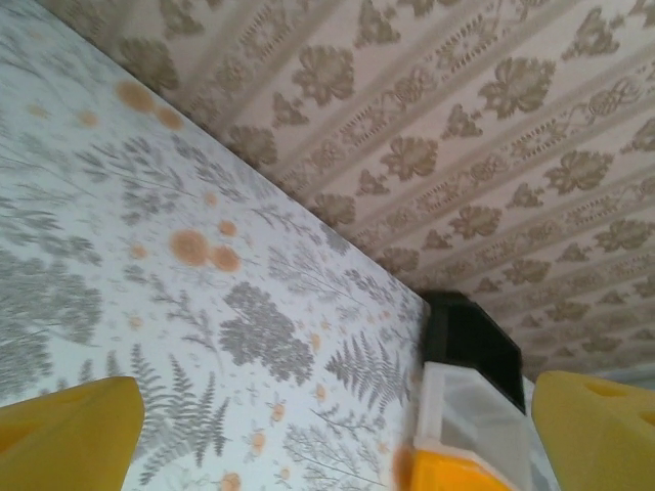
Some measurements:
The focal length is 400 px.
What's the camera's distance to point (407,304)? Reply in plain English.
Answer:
The z-distance from the camera to point (407,304) is 63.8 centimetres.
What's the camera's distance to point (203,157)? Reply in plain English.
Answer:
The z-distance from the camera to point (203,157) is 46.6 centimetres.
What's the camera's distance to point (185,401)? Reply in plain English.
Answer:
The z-distance from the camera to point (185,401) is 34.3 centimetres.
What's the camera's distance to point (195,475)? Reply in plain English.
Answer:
The z-distance from the camera to point (195,475) is 32.5 centimetres.
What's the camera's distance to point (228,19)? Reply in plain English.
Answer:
The z-distance from the camera to point (228,19) is 38.6 centimetres.
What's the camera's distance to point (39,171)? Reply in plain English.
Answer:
The z-distance from the camera to point (39,171) is 33.5 centimetres.
